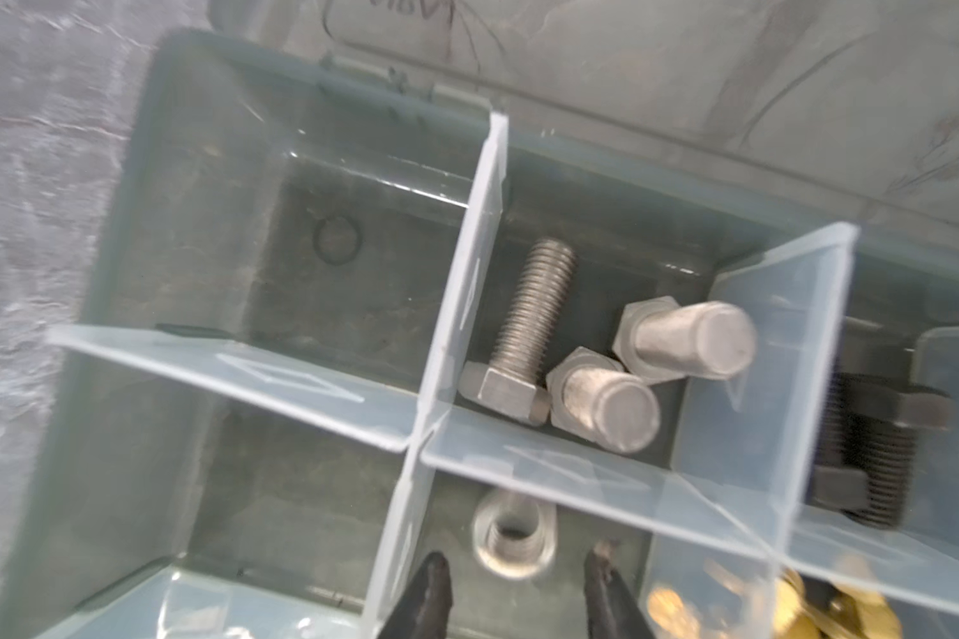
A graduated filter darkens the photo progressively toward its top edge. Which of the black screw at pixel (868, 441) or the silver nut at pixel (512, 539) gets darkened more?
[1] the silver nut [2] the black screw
2
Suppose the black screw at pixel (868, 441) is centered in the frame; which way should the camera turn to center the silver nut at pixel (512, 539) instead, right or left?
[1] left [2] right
1
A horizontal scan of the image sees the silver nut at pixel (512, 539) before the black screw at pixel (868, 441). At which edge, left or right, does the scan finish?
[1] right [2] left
1
